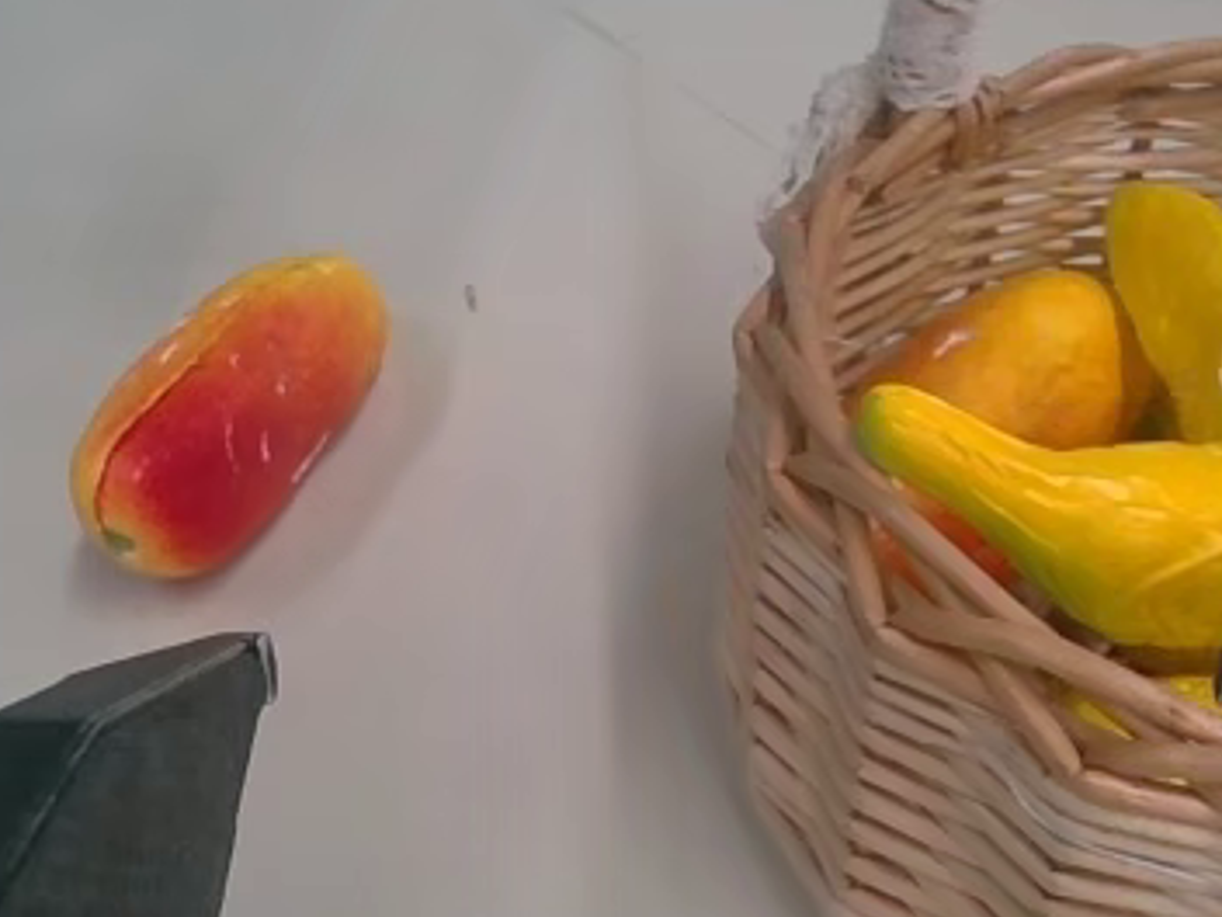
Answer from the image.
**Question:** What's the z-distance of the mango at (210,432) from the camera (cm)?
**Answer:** 29.6 cm.

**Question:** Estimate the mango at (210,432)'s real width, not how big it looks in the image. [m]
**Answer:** 0.043 m.

